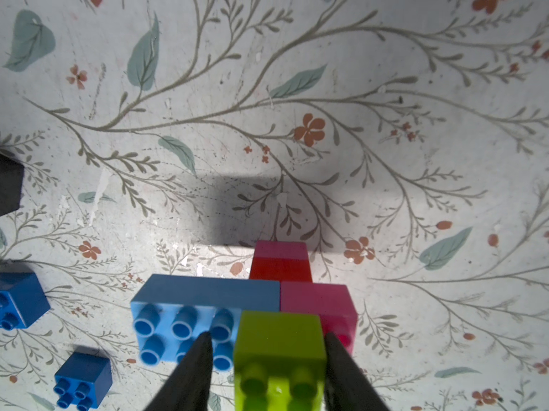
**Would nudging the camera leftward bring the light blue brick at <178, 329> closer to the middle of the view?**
yes

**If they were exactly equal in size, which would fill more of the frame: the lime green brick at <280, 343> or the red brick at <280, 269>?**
the lime green brick

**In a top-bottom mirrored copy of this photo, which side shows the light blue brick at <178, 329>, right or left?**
left

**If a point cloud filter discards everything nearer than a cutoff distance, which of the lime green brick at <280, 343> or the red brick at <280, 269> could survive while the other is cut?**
the red brick

